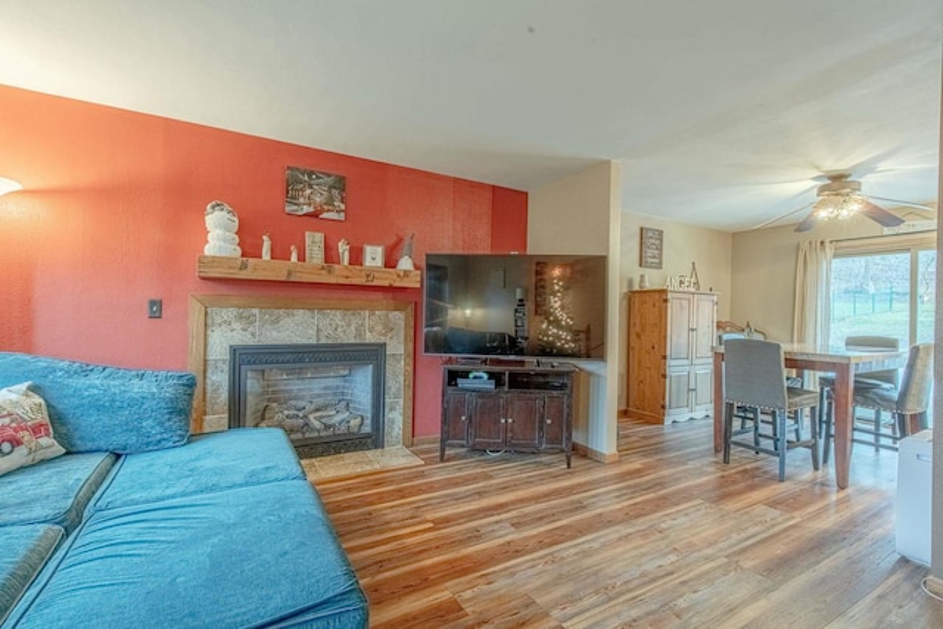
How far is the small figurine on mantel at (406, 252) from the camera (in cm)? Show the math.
Edge pixels: (410, 234), (410, 270)
Actual size ≈ 29.2 cm
Size in the image = 270 − 234 = 36 px
Focal length ≈ 420 px
Distance = focal length × actual size ÷ size in the image = 420 × 29.2 ÷ 36 = 340.7 cm
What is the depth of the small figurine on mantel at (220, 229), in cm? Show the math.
Edge pixels: (222, 201), (222, 256)
Actual size ≈ 36.0 cm
Size in the image = 256 − 201 = 55 px
Distance = focal length × actual size ÷ size in the image = 420 × 36.0 ÷ 55 = 274.9 cm
